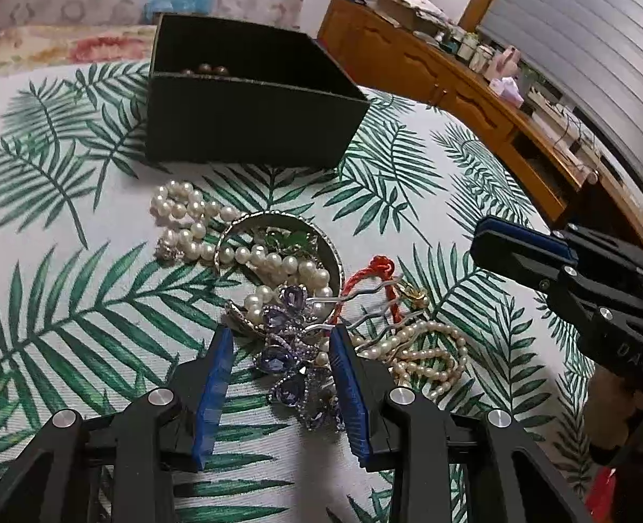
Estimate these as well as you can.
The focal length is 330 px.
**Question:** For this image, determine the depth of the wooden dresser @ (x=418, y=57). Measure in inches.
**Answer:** roughly 53 inches

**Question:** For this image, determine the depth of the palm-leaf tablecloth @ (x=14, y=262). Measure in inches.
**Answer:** roughly 4 inches

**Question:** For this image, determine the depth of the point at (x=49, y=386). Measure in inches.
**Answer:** roughly 3 inches

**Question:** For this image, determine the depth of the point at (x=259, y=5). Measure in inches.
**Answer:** roughly 61 inches

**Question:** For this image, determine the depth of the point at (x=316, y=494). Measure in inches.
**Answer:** roughly 4 inches

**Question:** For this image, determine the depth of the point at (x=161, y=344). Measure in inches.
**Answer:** roughly 5 inches

